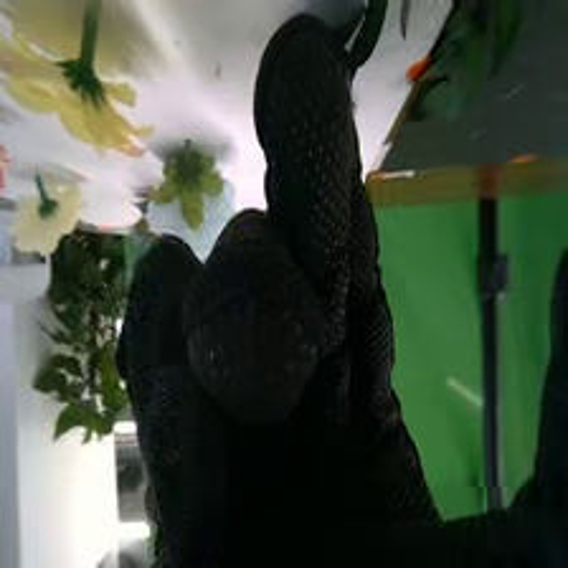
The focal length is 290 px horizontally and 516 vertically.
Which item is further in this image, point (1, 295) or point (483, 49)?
point (1, 295)

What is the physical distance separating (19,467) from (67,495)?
48.2cm

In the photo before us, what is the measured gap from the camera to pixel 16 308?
7.288ft

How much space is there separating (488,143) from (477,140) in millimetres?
10

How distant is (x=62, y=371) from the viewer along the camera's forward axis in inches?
98.96

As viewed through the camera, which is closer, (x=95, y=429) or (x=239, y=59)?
(x=239, y=59)

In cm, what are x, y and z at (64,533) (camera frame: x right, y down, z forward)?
(-202.1, 128.9, 258.3)

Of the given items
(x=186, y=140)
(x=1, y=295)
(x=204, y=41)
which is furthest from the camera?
(x=1, y=295)

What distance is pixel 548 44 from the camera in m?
0.107

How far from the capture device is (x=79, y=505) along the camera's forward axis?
2739 mm

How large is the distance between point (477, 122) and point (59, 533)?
3456 millimetres

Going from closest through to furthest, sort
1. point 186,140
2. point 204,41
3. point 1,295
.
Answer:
point 204,41, point 186,140, point 1,295

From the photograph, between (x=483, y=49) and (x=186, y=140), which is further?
(x=186, y=140)

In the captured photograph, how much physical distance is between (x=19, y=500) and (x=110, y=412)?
0.670 metres

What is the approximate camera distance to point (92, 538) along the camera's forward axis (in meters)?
2.874

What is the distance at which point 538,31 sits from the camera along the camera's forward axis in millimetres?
100

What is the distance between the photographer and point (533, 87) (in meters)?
0.129

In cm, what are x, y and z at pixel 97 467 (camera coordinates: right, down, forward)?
(-195.4, 108.1, 293.2)

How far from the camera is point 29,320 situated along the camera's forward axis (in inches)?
91.06

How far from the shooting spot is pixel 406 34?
0.328 ft

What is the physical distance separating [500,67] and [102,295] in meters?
3.001

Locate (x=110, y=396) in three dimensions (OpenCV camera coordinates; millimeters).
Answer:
(-1608, 589, 2590)

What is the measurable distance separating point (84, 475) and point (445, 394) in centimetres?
320.1
